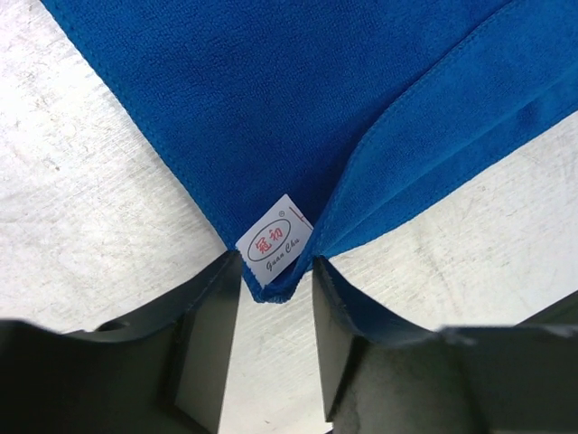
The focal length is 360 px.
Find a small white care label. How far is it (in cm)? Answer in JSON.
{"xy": [275, 240], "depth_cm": 16.3}
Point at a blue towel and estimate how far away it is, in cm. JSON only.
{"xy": [358, 108], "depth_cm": 15.4}
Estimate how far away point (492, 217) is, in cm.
20.7
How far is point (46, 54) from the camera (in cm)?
12.9
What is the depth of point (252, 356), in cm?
21.1
